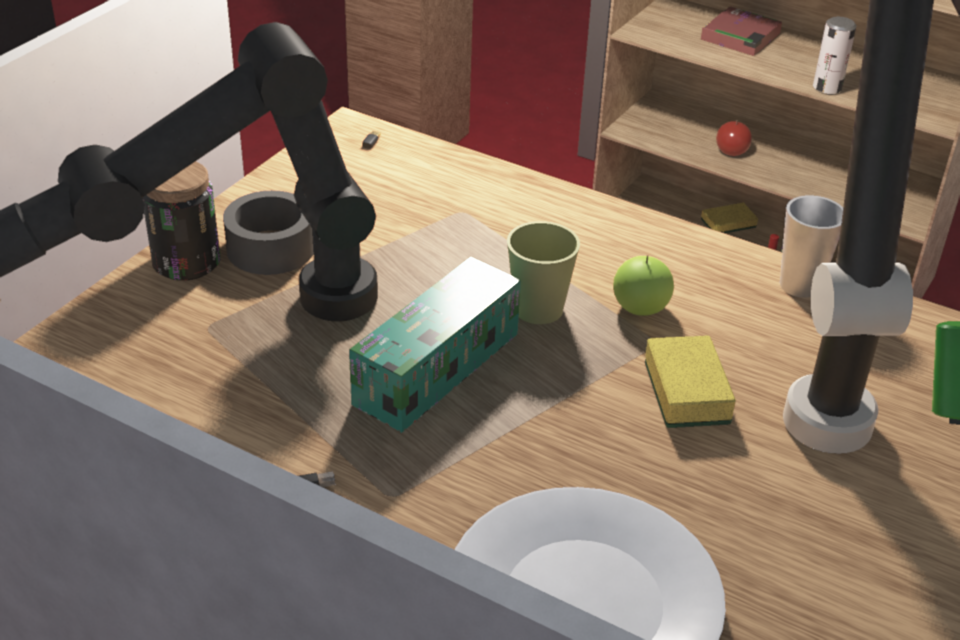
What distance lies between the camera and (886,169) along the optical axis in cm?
112.9

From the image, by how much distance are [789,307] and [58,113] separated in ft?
2.985

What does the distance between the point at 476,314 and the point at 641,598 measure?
342mm

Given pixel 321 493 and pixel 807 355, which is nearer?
pixel 321 493

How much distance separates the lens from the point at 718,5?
265.3cm

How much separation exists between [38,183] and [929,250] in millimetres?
1665

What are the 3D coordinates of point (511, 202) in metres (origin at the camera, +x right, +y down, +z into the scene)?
(0.039, -0.146, 1.605)

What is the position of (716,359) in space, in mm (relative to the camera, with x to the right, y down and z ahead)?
(243, 41, 1327)

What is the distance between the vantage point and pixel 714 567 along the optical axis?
112.7 cm

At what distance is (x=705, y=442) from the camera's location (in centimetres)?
127.8

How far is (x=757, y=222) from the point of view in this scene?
2.841 meters

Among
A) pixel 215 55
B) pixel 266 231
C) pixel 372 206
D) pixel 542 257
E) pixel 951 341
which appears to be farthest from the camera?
pixel 215 55

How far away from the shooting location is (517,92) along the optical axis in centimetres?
328.1

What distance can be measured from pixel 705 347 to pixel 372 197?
0.486 meters

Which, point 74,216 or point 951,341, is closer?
point 951,341

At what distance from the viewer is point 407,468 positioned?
123.7cm

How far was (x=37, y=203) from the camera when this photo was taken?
1.202 meters
